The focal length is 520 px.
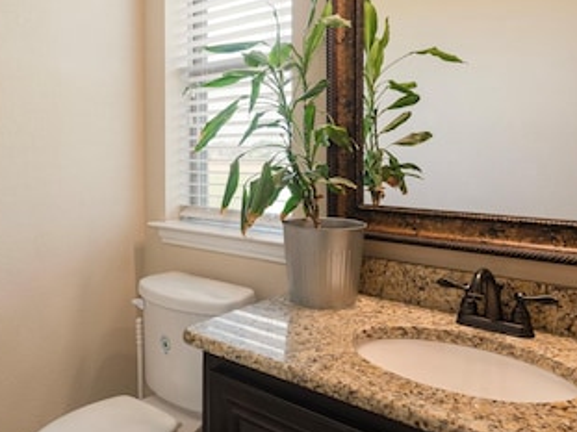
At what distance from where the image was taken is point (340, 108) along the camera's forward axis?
1.53 metres

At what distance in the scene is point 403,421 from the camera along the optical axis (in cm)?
95

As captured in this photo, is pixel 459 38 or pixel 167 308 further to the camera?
pixel 167 308

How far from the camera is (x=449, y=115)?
1.41 meters

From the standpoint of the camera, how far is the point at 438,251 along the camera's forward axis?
147 centimetres

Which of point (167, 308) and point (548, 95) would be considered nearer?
point (548, 95)

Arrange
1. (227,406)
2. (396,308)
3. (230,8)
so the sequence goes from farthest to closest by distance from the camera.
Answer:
(230,8) → (396,308) → (227,406)

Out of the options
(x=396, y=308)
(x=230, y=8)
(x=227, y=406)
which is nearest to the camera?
(x=227, y=406)

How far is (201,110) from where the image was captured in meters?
2.04

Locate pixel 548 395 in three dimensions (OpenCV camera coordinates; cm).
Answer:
(49, 34, 116)

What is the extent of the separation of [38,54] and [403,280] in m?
1.37

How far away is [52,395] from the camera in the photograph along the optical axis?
6.07ft

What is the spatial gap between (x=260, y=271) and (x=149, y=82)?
0.90 meters

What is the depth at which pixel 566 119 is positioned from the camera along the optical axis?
126 cm

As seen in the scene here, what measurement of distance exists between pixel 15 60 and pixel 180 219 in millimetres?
869

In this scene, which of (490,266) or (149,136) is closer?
(490,266)

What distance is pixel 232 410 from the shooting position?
3.90 ft

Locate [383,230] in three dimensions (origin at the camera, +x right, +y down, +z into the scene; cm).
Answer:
(25, 3, 153)

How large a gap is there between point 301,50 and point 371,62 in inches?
12.0

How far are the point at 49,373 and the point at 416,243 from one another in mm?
1332

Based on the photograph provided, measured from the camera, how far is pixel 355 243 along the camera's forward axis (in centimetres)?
141

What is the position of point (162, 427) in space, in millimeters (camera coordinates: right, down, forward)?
(-369, 596, 1531)

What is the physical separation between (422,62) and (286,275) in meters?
0.71
